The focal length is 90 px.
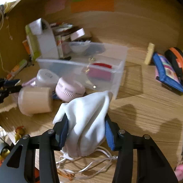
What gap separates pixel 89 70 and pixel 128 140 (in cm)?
14.7

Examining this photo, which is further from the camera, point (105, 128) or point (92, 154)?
point (92, 154)

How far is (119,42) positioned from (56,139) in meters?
0.420

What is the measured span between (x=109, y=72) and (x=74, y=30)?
13.82 inches

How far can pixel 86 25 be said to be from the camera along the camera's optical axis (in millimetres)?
328

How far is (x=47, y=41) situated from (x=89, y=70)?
31.2 cm

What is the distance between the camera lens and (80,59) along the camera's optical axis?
0.343m

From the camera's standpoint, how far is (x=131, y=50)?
0.346 m

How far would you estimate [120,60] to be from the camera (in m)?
0.282

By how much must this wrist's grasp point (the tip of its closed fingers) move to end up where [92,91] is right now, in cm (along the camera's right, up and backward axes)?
(1.0, 4.0, -9.2)

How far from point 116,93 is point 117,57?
157 millimetres

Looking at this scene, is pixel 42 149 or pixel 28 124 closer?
pixel 42 149

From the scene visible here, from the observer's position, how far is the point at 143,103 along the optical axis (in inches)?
7.40

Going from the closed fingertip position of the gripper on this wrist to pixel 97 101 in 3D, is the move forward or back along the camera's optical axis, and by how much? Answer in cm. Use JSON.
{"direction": "back", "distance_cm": 2.3}

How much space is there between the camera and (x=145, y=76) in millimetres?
262

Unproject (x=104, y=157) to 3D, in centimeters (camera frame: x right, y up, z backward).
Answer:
(2.5, -11.2, -11.6)

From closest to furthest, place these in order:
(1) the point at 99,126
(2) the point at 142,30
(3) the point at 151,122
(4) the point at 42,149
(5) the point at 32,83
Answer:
(4) the point at 42,149 → (1) the point at 99,126 → (3) the point at 151,122 → (5) the point at 32,83 → (2) the point at 142,30

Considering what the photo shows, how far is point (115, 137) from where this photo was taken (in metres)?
0.068

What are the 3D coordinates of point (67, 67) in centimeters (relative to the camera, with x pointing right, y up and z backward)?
(-5.7, 5.7, -19.6)

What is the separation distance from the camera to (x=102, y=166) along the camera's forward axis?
10.5 cm

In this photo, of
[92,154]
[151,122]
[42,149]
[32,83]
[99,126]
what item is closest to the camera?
[42,149]

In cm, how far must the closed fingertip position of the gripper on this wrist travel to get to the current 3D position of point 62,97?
6.4

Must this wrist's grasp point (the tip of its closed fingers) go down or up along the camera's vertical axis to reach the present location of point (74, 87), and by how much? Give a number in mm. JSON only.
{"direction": "up", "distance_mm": 47}

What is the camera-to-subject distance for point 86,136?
0.288 feet

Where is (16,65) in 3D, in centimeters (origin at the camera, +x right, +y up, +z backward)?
(-40.3, 14.7, -32.4)

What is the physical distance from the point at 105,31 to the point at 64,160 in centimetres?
46.4

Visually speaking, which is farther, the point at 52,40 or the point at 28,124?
the point at 52,40
